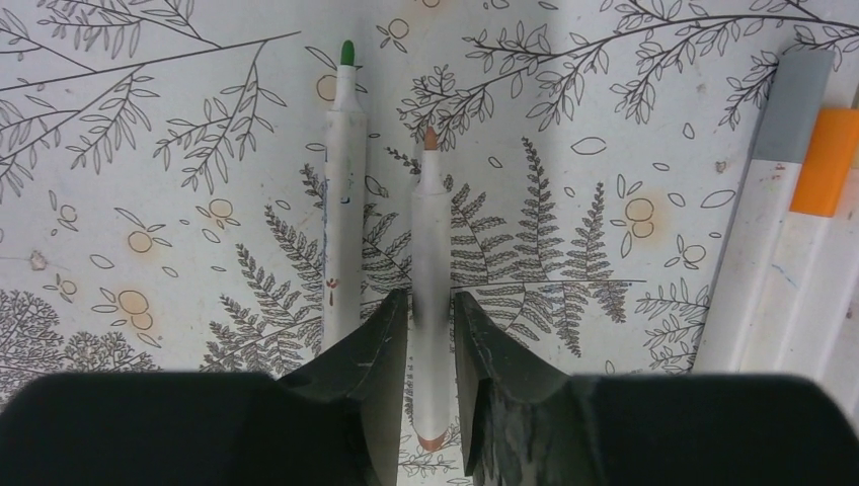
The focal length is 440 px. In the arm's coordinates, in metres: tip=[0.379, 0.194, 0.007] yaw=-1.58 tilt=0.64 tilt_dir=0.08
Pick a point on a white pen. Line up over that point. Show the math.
White pen: pixel (344, 116)
Going straight down, the gripper lands at: (431, 301)
Offset right in the picture ≈ -0.025 m
Offset up in the picture ≈ 0.060 m
Picture right, in the arm's axes = (cos(yaw), sin(yaw)) = (cos(-1.58), sin(-1.58)) = (-0.009, -1.000)
Picture up, in the arm's axes = (-sin(yaw), cos(yaw)) = (1.000, -0.009)
Move = offset right × picture right + offset up × picture up = -0.025 × (-0.009, -1.000) + 0.060 × (1.000, -0.009) = (0.060, 0.024) m
New position = tip + move = (0.379, 0.194) + (0.060, 0.024) = (0.439, 0.218) m
Length of the move = √(0.060² + 0.024²) = 0.065 m
Lined up already (within 0.02 m)? 0.065 ≥ 0.02, so no
